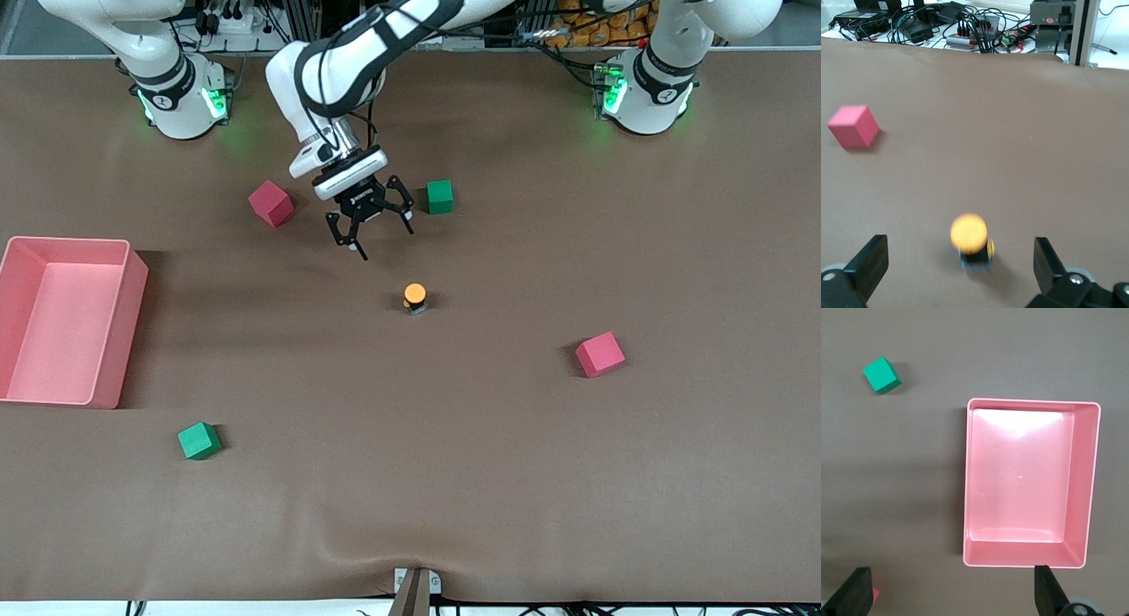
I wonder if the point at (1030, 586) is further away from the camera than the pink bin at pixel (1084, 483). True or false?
True
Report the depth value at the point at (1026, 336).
Depth: 0.577 m.
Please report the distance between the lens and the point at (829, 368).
Depth: 0.578 m.
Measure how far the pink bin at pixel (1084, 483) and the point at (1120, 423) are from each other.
Best guess: 0.171 m.
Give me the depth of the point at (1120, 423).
Looks like 0.602 m.
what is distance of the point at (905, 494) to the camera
I'd say 0.615 m.
